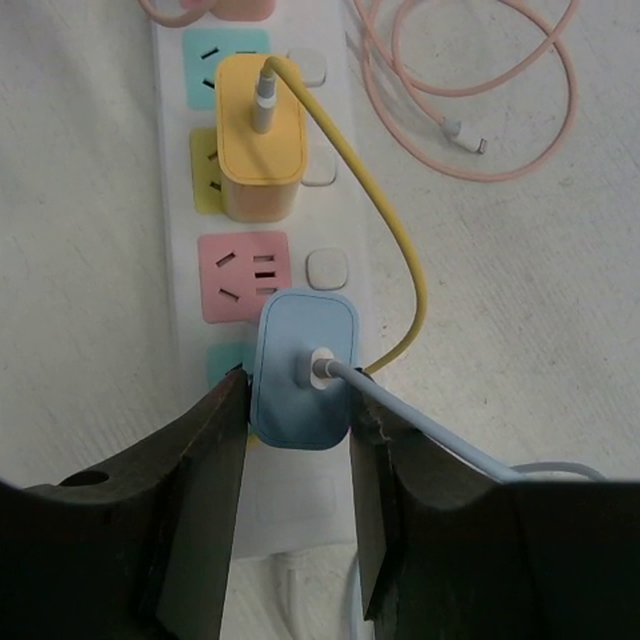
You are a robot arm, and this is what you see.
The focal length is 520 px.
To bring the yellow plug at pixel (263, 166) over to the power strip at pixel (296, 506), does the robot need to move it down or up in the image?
down
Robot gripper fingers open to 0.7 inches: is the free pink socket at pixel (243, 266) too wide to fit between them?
Yes.
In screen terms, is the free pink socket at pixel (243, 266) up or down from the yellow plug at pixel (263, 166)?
down
